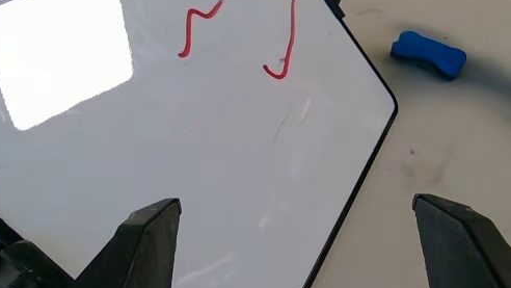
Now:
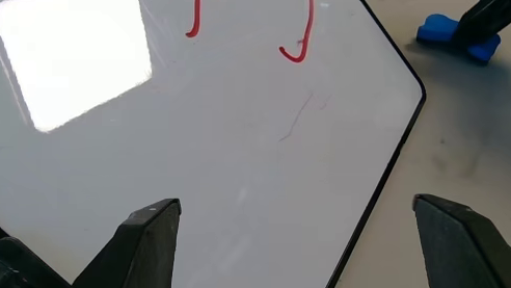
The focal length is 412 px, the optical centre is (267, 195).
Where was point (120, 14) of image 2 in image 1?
[118, 36]
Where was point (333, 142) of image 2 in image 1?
[313, 154]
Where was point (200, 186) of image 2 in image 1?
[192, 195]
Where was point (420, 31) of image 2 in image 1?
[393, 47]
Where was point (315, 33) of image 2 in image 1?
[296, 52]
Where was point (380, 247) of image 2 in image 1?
[355, 250]
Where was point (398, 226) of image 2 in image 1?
[371, 230]
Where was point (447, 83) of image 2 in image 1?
[417, 97]
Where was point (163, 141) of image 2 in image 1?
[158, 154]
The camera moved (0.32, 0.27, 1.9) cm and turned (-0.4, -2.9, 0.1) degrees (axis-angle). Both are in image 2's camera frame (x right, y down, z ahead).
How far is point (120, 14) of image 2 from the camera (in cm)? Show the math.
Same point in image 1: (118, 36)
Lens distortion: small
Corrected for the turn = (118, 36) rotated by (0.4, 2.9, -0.1) degrees = (141, 36)
Shift in y = 36 − 14 = 22 px
Pixels from centre = 36 − 195 = -159 px
Depth = (focal length × move down − pixels from centre × move ahead) ÷ shift = (412 × 0.27 − (-159) × 1.9) ÷ 22 = (111.24 − (-302.1)) ÷ 22 = 413.34 ÷ 22 = 18.8 cm
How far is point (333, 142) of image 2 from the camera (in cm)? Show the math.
Same point in image 1: (313, 154)
Lens distortion: small
Corrected for the turn = (313, 154) rotated by (0.4, 2.9, -0.1) degrees = (334, 151)
Shift in y = 151 − 142 = 9 px, too small to triangulate
Estimated depth ≈ 24.8 cm
